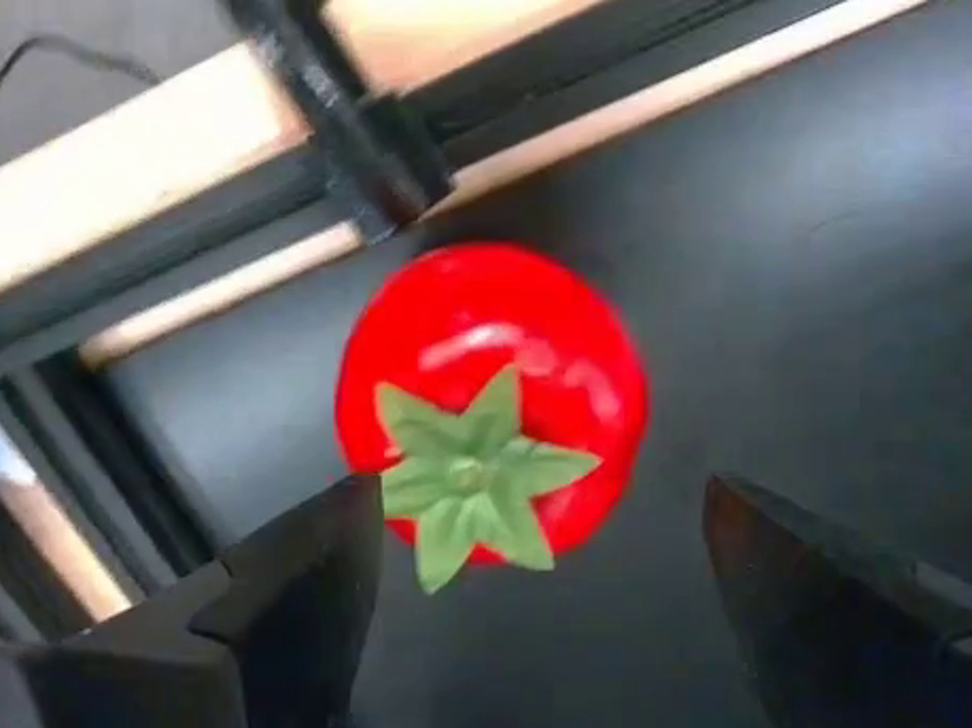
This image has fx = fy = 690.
Q1. Can you see a glossy round red tomato? (Y/N)
A1. Y.

